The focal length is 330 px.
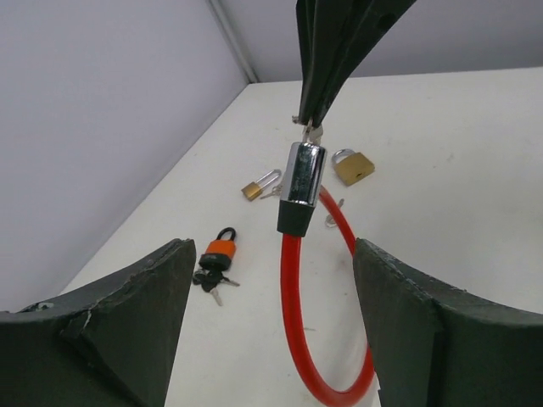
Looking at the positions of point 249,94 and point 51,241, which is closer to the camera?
point 51,241

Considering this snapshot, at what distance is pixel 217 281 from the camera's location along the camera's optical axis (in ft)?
1.51

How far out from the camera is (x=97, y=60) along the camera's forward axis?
60.6 cm

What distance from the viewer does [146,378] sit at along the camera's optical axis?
95 millimetres

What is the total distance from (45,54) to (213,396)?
0.58 metres

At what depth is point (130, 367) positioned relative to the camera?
8.5cm

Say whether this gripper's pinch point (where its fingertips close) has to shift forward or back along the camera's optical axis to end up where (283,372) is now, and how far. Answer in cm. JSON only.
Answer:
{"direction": "forward", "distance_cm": 20.1}

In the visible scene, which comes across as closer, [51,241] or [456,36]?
[456,36]

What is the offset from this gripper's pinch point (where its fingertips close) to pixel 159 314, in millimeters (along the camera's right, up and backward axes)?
(-36, -16, 43)

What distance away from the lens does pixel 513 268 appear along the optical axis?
0.33 metres

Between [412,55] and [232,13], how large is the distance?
42.3 cm

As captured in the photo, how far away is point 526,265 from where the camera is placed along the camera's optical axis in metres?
0.32

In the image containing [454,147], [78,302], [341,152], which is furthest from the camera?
[341,152]

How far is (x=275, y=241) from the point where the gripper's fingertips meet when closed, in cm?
32.7

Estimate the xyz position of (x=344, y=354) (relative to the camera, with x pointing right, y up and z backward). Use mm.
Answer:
(74, -151, -339)

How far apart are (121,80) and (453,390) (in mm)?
723

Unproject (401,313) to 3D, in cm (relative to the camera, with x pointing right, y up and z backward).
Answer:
(3.5, -2.9, -8.9)

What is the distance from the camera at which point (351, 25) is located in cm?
16.5

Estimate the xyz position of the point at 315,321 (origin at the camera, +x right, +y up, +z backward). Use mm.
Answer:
(49, -129, -373)

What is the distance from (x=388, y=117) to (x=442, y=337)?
538 mm

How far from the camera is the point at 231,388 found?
36.1cm

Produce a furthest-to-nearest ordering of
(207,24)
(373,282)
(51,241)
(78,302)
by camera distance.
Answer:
(207,24), (51,241), (373,282), (78,302)

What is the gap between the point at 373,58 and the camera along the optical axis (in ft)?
2.17

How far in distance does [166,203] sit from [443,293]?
618 mm

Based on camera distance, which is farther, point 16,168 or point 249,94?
point 249,94

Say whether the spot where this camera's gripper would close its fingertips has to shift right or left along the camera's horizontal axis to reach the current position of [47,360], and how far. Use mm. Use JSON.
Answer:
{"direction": "left", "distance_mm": 38}

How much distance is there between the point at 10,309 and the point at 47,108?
35.3cm
